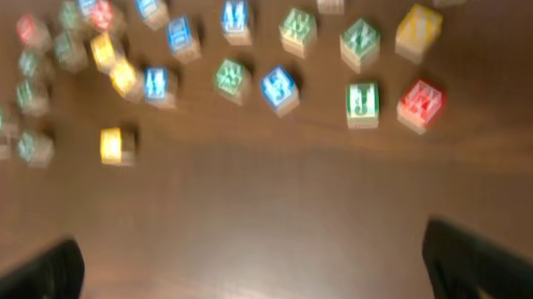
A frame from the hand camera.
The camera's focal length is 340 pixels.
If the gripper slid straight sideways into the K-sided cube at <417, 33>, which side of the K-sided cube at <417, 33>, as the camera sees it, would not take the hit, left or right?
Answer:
right
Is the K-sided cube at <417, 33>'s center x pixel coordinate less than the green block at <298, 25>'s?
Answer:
no
